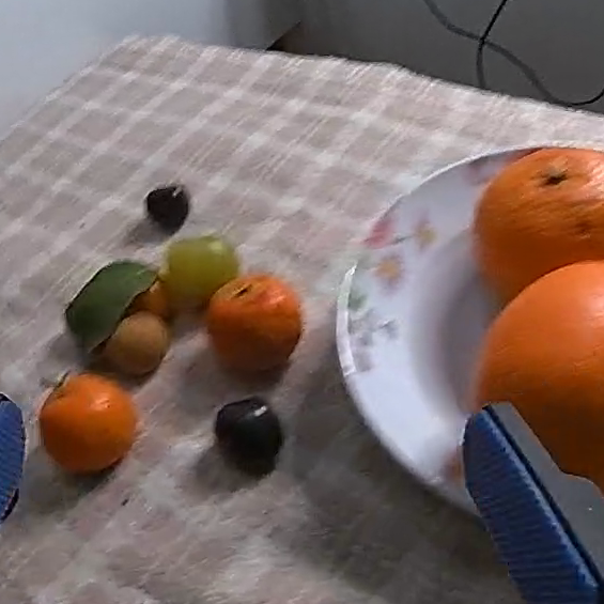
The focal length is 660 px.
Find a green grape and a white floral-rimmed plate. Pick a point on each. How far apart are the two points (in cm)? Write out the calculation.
Green grape: pixel (201, 263), depth: about 28.8 cm
White floral-rimmed plate: pixel (415, 311), depth: about 24.5 cm
Gap across the image: about 8.5 cm
Depth gap = 28.8 - 24.5 = 4.3 cm
Straight-line distance = sqrt(gap across the image^2 + depth gap^2) = sqrt(8.5^2 + 4.3^2) = 9.5 cm
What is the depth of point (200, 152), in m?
0.386
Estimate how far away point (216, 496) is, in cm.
22.2
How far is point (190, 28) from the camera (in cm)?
63.9
